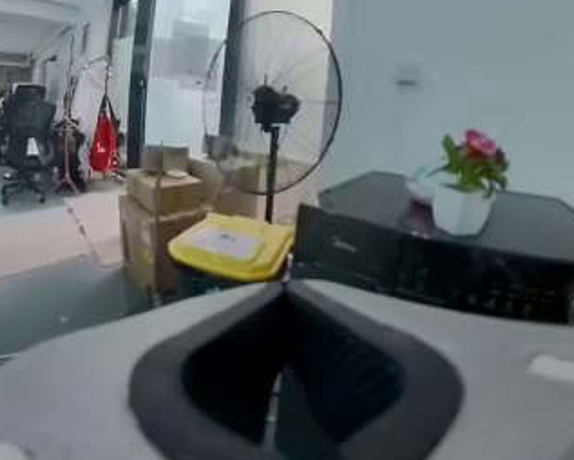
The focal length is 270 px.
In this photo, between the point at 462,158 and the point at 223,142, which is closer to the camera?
the point at 462,158

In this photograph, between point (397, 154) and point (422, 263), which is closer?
point (422, 263)

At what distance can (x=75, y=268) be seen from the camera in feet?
4.723

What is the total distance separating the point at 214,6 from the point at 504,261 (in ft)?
7.358

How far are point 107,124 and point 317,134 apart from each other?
2.251 m

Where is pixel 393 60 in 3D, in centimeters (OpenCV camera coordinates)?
(47.0, -68.9, 96.0)

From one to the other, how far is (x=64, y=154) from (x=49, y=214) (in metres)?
0.866

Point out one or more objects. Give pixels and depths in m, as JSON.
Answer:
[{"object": "machine", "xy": [482, 250], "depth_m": 0.349}]

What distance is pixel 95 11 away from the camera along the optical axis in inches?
91.05

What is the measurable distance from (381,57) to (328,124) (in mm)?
390

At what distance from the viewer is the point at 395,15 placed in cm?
87.5

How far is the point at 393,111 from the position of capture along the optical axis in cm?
104.2

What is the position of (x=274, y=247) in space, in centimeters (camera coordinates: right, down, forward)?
(-4.4, 6.2, 99.4)

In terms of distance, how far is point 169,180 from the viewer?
1347 millimetres

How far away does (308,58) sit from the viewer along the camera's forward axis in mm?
1430

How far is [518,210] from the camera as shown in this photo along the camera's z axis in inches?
19.83

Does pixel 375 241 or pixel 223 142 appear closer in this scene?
pixel 375 241

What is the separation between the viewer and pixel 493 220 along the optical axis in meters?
0.452
